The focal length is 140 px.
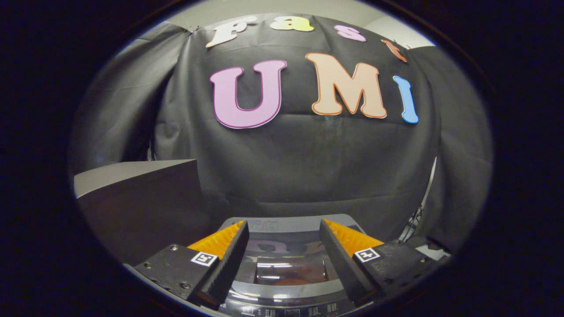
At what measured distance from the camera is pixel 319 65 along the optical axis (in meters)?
0.382

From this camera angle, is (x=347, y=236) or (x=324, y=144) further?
(x=324, y=144)

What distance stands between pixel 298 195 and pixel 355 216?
287mm

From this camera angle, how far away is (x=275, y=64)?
0.399 metres

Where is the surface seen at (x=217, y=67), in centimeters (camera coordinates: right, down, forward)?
(-28.1, -46.3, 41.2)

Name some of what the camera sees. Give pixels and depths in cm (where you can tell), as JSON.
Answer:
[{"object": "grey washing machine", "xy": [288, 264], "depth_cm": 20.9}, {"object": "dark grey box", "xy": [140, 202]}]

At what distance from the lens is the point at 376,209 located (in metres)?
0.534

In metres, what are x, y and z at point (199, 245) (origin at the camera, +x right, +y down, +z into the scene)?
(-0.064, 0.070, 0.077)

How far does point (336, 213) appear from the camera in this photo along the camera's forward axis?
540 millimetres

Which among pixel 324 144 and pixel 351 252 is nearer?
pixel 351 252

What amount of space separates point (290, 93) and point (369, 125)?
31.6cm

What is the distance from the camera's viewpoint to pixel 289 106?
444 mm

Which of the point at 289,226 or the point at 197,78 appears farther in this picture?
the point at 197,78

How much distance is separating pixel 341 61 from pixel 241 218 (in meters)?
0.720

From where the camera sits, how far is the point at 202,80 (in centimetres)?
42.8

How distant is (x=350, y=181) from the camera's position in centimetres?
51.3

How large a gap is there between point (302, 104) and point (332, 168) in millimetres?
277

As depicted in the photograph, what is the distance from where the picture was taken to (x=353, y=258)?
6.5 cm
